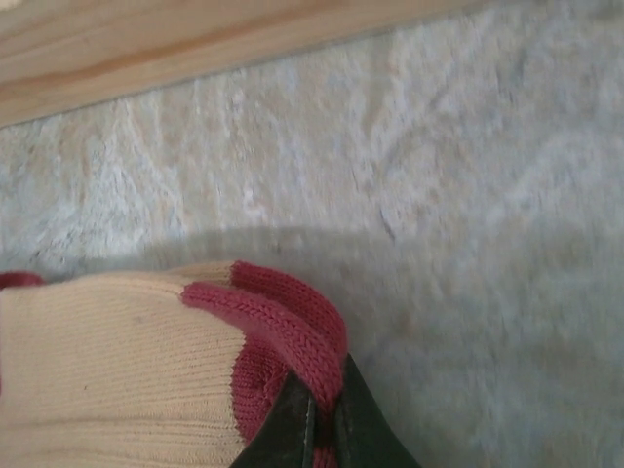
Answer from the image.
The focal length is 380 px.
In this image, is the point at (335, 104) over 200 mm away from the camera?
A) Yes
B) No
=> B
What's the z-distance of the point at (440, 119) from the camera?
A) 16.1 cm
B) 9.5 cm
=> B
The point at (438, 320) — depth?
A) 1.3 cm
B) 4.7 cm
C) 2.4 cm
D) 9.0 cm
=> D
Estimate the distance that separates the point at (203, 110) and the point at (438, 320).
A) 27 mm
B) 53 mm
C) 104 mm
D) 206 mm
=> C
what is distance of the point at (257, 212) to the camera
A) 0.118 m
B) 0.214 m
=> A
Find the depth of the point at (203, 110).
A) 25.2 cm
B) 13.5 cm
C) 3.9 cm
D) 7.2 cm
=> B
